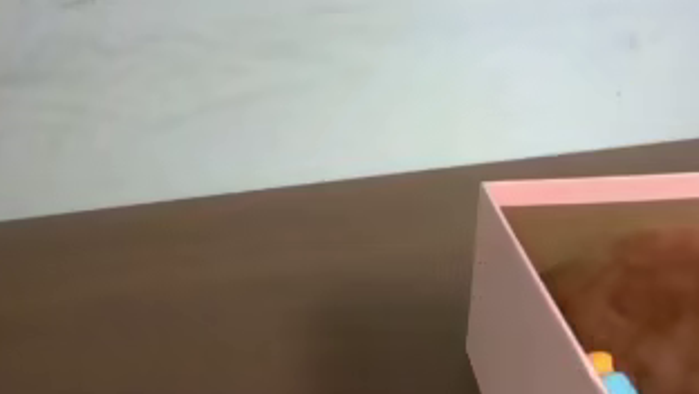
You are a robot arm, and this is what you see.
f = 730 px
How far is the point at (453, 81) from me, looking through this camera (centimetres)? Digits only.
64.5
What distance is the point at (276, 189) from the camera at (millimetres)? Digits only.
639
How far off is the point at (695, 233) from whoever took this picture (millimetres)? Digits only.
366
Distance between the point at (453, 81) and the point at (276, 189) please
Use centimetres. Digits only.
17.6
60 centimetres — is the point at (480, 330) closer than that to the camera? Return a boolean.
True
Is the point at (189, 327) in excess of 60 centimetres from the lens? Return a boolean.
False
